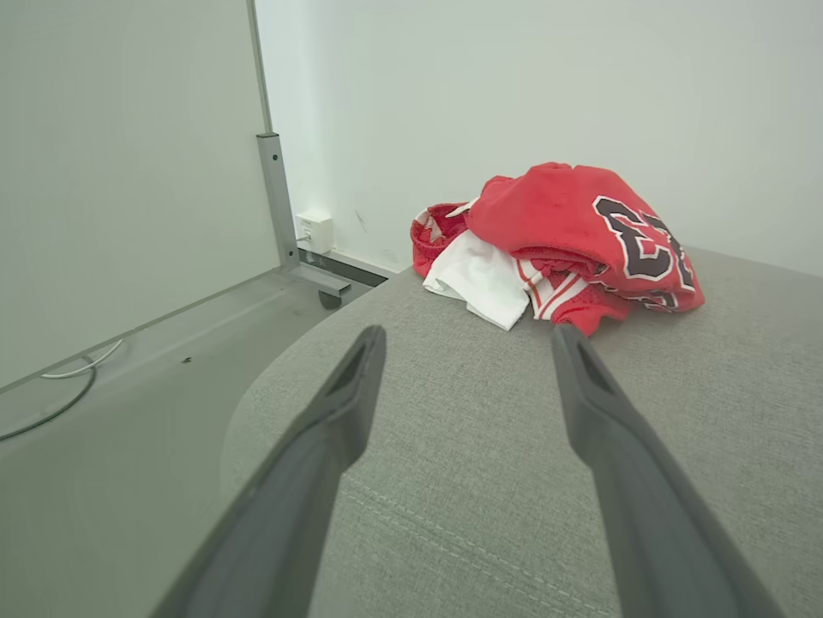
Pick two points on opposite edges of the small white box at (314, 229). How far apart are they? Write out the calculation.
Real size ≈ 10.7 cm
Opposite edges: (314, 210), (316, 252)
Size in the image = √((316 - 314)² + (252 - 210)²) = 42 px
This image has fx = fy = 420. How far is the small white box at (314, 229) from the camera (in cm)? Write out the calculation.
Distance from the camera = focal length × real size / size in the image = 420 × 10.7 / 42 = 107.0 cm
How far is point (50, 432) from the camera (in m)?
0.703
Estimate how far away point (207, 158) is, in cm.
80.7
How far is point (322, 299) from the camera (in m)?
1.033
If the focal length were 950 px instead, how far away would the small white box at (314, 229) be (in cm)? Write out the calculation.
Distance from the camera = focal length × real size / size in the image = 950 × 10.7 / 42 = 242.0 cm
